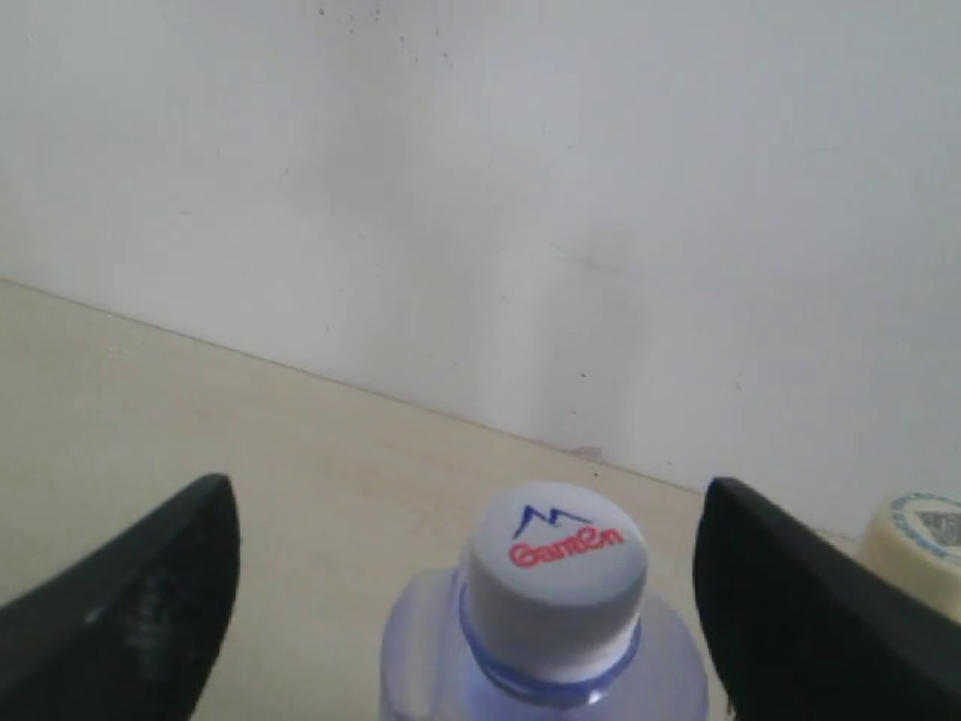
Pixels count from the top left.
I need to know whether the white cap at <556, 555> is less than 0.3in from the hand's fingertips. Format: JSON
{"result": false}

